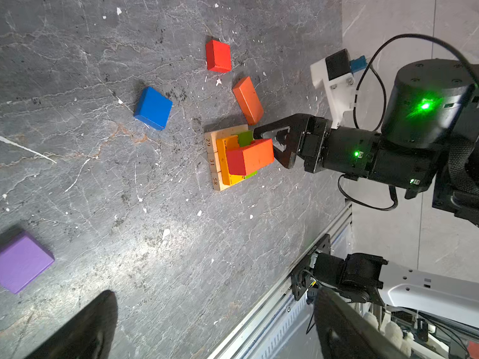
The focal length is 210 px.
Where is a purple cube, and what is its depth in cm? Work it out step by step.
Pixel: (14, 266)
Endpoints: (3, 247), (31, 280)
Size in the image = √((31 − 3)² + (280 − 247)²) = 43 px
Actual size ≈ 3.0 cm
Depth = focal length × actual size / size in the image = 210 × 3.0 / 43 = 14.7 cm
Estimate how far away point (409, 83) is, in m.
0.191
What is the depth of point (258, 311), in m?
0.393
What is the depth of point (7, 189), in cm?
16.0
